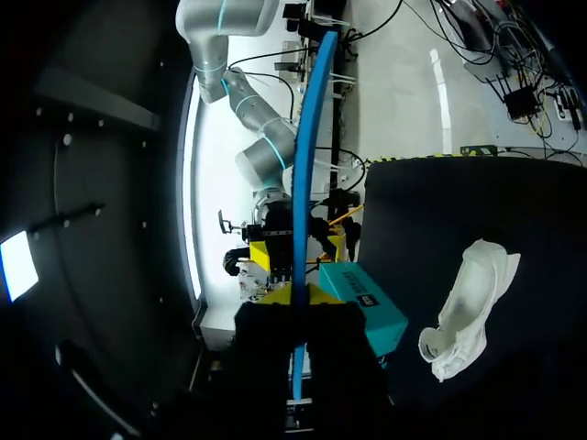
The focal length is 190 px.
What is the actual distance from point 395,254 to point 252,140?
2.85 m

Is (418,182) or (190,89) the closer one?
(418,182)

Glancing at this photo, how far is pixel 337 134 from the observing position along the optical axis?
3107 mm

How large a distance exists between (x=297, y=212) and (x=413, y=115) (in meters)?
1.76

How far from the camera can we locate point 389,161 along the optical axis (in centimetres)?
55.2

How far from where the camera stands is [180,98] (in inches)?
88.53

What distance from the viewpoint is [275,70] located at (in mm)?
2466

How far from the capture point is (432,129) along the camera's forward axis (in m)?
1.07

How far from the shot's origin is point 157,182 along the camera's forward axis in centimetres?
245.2

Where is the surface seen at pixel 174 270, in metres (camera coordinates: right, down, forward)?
(-2.078, 0.929, 2.699)

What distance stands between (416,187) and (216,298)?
3.83m

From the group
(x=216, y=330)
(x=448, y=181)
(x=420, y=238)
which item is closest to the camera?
(x=448, y=181)

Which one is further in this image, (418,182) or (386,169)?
(386,169)

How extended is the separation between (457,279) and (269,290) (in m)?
3.49

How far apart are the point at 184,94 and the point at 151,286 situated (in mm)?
3176

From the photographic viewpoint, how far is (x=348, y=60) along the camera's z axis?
2.42 metres

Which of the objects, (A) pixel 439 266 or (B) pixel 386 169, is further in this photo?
(B) pixel 386 169

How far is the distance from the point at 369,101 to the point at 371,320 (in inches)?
95.92

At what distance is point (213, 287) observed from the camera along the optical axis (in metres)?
3.26

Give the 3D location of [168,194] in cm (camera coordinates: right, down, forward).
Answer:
(-202.0, -33.1, 252.2)

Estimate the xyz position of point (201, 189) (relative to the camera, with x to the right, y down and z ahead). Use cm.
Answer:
(-158.6, -44.0, 289.0)

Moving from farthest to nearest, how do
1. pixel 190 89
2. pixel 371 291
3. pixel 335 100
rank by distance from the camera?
pixel 335 100 > pixel 190 89 > pixel 371 291

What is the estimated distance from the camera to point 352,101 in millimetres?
2468
